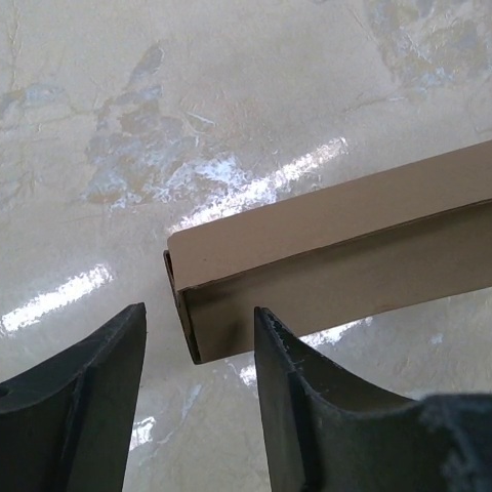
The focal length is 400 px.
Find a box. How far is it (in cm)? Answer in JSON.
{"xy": [447, 224], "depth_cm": 15.6}
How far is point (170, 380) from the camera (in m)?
0.26
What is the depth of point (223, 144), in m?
0.27
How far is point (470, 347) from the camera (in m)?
0.26
